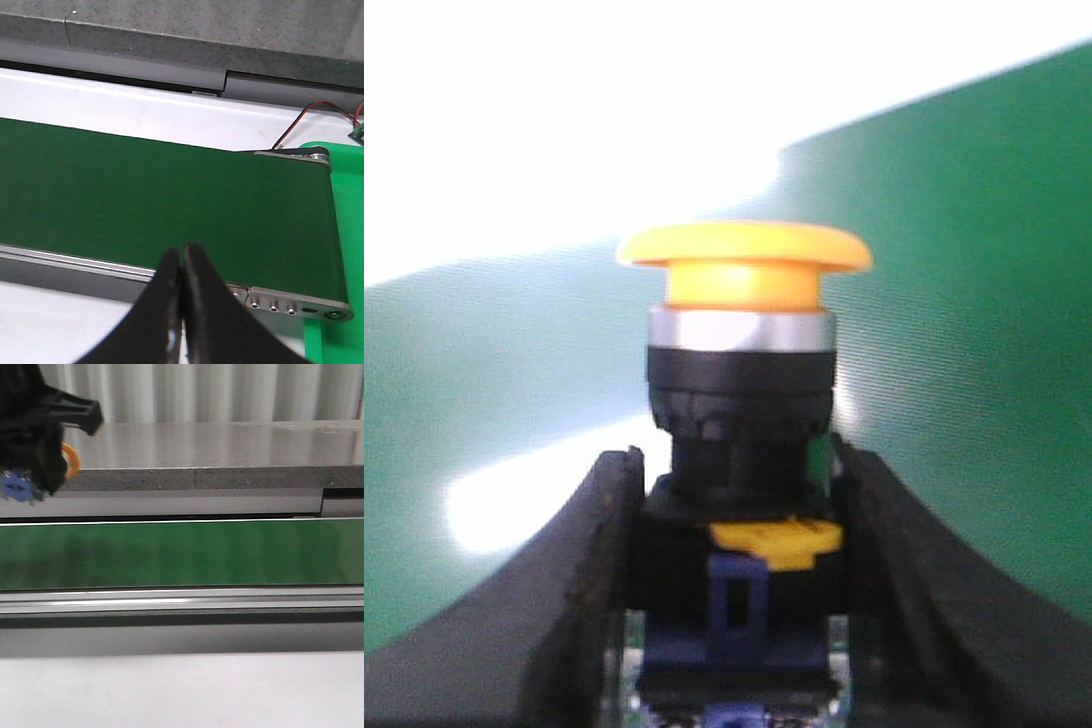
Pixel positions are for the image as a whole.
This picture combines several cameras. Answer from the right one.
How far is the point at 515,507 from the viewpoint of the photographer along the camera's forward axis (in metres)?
0.205

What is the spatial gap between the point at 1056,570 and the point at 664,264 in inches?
5.59

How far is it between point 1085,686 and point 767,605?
0.162ft

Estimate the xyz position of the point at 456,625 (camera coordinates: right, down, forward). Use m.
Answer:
(-0.026, 0.025, 0.074)

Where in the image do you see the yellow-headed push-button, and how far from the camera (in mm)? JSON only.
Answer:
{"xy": [744, 356], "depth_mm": 107}

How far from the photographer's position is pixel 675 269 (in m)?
0.115

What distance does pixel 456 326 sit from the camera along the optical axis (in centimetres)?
20.9

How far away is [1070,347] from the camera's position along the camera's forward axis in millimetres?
201

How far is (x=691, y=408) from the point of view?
0.359 ft

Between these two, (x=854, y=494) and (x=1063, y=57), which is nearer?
(x=854, y=494)

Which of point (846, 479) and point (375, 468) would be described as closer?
point (846, 479)

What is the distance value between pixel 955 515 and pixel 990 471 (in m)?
0.015

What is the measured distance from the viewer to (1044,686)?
62 millimetres

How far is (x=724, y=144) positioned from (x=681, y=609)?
14.5 centimetres

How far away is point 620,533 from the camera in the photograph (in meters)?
0.103

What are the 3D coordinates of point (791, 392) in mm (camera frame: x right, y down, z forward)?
(9, 4, 109)

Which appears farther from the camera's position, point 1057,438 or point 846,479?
point 1057,438

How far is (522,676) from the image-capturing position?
0.063 m
